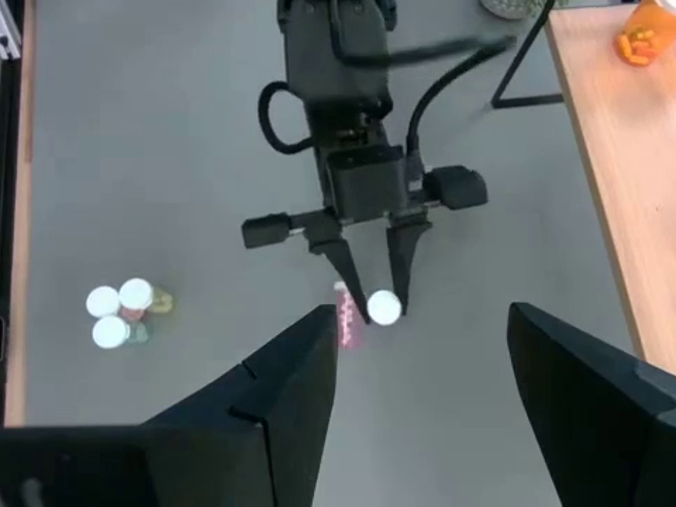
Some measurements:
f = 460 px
With zero at the image's left edge, would a horizontal ruler reading at the bottle at (641, 35) exceed one at the white cap at (113, 330)? Answer: yes
If the gripper slid straight sideways into the bottle at (641, 35), which side of the bottle at (641, 35), as the camera sees it, would take the hit, right or left? Answer: left
Which side of the photo is the white cap at (113, 330) on, right or left? Answer: left
